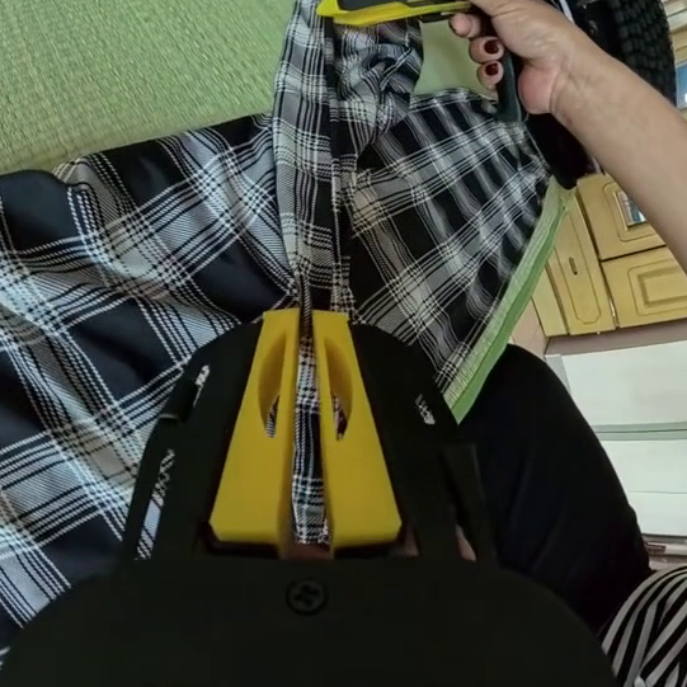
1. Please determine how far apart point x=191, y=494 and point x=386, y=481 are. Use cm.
About 4.1 centimeters apart.
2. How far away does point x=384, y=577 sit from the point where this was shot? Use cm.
About 5.2 centimeters from the camera.
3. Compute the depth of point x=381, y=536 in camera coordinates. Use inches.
Looks like 2.6 inches.
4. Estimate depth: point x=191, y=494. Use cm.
I'd estimate 6.6 centimeters.
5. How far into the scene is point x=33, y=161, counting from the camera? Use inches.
The depth is 4.7 inches.
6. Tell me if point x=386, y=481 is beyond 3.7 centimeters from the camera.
Yes.
